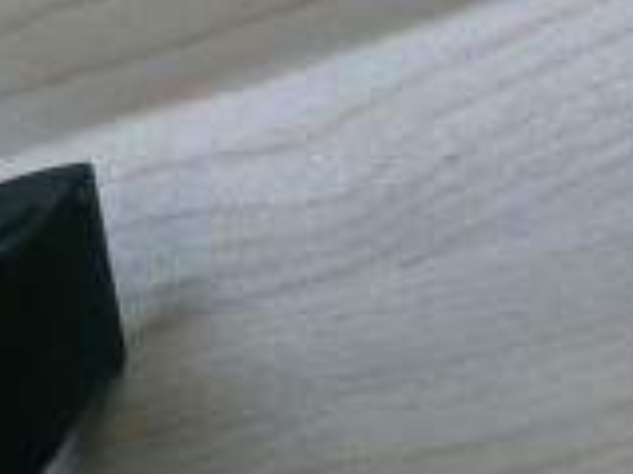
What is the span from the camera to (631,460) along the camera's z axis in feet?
0.290

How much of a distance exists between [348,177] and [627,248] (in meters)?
0.034

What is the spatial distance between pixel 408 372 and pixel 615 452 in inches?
0.95

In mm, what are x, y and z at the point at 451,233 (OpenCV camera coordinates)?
(16, 0, 100)

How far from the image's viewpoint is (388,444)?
0.093 meters

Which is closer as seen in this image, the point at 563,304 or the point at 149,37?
the point at 563,304

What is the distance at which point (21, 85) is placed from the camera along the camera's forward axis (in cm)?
11.6

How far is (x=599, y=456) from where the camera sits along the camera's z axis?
3.51 inches

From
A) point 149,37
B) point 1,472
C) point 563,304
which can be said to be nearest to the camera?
point 1,472

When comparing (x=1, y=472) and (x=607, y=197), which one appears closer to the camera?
(x=1, y=472)

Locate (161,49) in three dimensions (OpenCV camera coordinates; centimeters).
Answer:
(-1.9, -2.4, 11.5)

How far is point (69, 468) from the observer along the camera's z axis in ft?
0.322

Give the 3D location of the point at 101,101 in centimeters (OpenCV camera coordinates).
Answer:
(-2.6, -1.7, 11.4)

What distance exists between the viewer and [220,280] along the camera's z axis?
10.3cm

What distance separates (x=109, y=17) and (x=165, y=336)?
0.144ft

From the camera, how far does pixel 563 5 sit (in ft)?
0.356

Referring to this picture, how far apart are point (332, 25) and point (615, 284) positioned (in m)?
0.049

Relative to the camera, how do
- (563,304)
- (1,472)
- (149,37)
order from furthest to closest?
(149,37) > (563,304) > (1,472)

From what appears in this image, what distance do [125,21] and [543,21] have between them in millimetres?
54

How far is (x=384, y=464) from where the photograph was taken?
3.65 inches

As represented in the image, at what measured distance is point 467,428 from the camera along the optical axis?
0.092 meters

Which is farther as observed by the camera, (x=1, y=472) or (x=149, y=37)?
(x=149, y=37)
